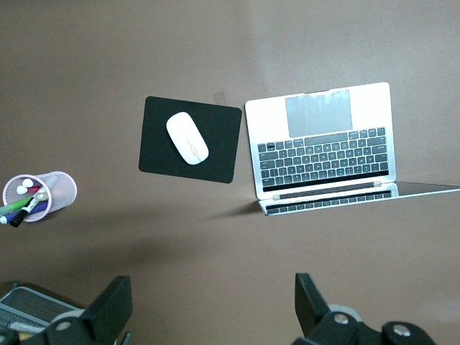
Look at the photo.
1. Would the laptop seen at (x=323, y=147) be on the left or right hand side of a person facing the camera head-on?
left
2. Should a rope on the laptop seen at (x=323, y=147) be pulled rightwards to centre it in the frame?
no
